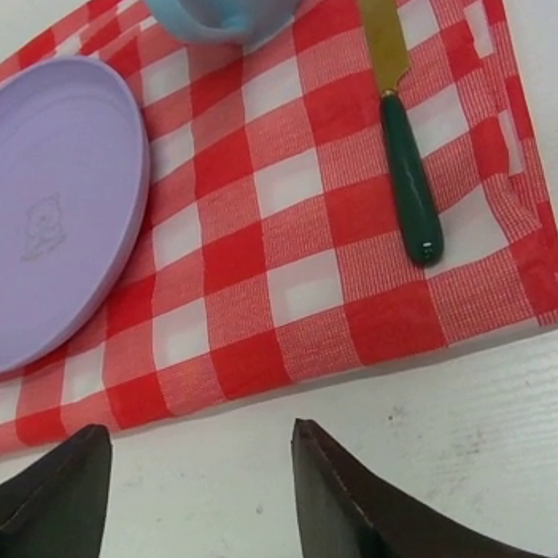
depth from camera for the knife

24.9 cm.

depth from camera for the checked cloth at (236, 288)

28.0 cm.

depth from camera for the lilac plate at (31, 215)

39.1 cm.

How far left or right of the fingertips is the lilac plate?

11.3 cm to the left.

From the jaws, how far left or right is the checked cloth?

1.2 cm to the right.

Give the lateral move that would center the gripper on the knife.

8.0 cm to the right.

